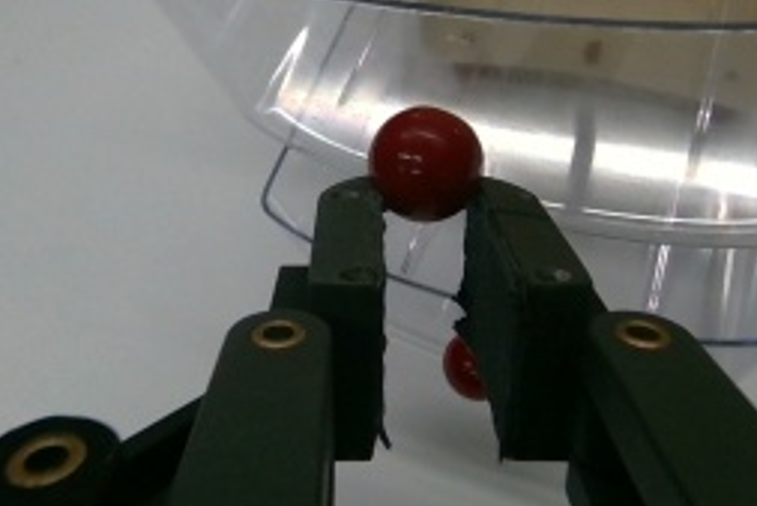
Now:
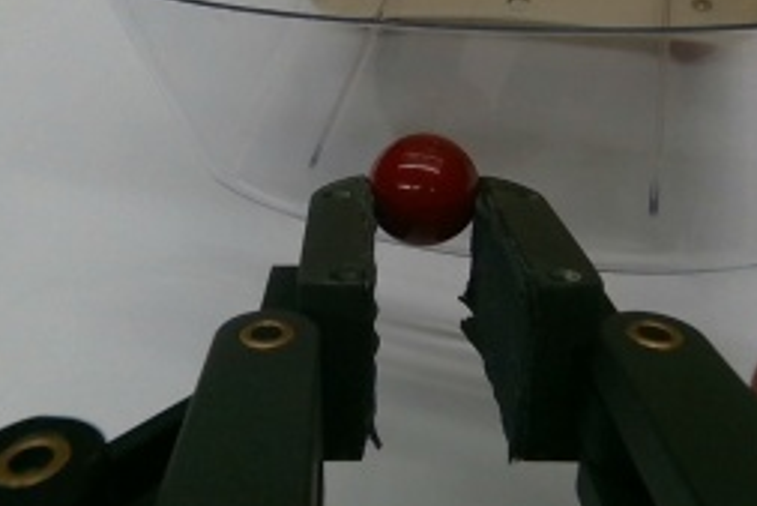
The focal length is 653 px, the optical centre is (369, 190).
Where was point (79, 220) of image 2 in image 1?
[229, 196]
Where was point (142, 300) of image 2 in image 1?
[278, 259]
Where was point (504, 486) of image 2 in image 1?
hidden
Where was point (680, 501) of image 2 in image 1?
on the gripper
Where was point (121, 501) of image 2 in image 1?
on the gripper
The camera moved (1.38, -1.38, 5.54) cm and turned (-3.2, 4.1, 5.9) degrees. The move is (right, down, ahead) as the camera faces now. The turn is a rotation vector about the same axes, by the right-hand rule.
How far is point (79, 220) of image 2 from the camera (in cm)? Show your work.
Same point in image 1: (229, 196)
Lens distortion: small
Corrected for the turn = (229, 196) rotated by (3.2, -4.1, -5.9) degrees = (179, 176)
Disparity in x = 179 - 79 = 100 px
Pixels from centre = 179 - 369 = -190 px
Depth = (focal length * move right - pixels from centre * move ahead) / disparity = (653 * 1.38 - (-190) * 5.54) / 100 = (901.14 - (-1052.6)) / 100 = 1953.74 / 100 = 19.5 cm
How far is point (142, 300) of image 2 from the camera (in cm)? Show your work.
Same point in image 1: (278, 259)
Lens distortion: small
Corrected for the turn = (278, 259) rotated by (3.2, -4.1, -5.9) degrees = (236, 234)
Disparity in x = 236 - 142 = 94 px
Pixels from centre = 236 - 369 = -133 px
Depth = (focal length * move right - pixels from centre * move ahead) / disparity = (653 * 1.38 - (-133) * 5.54) / 94 = (901.14 - (-736.82)) / 94 = 1637.96 / 94 = 17.4 cm
